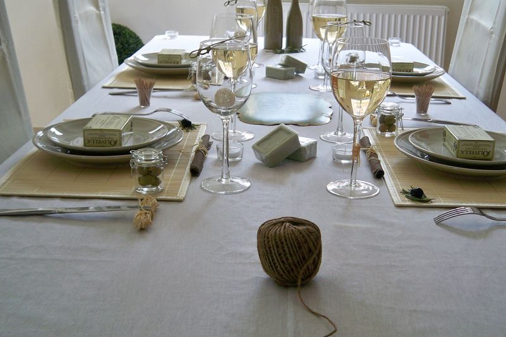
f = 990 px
Width-wise, the wine glass at 358,97 comes in at 0.07 m.
Tip to tip, the wine glass at 358,97 measures about 0.24 m.
In the real world, the longest dimension of the white dinner plate at 100,158 is about 0.23 m.
Along its longest axis, the stacked plate at 89,156 measures 0.24 m.
In the real scene, the stacked plate at 89,156 and the silver knife at 59,209 are separated by 0.17 m, point to point.
